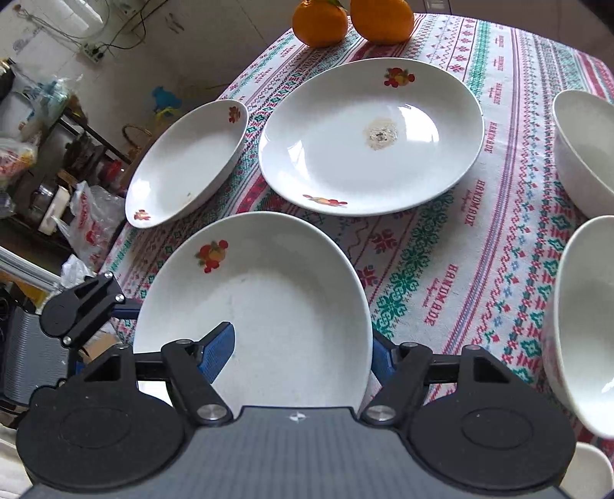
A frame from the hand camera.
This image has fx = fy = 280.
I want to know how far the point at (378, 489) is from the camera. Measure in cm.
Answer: It's about 3.5 cm away.
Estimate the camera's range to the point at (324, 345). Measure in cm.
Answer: The point at (324, 345) sits about 14.8 cm away.
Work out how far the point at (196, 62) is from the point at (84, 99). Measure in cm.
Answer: Straight line: 70.9 cm.
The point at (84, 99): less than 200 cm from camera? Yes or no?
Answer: Yes
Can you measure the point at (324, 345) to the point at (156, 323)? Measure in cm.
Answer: Roughly 11.5 cm in a straight line.
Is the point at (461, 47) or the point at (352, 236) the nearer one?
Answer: The point at (352, 236) is the nearer one.
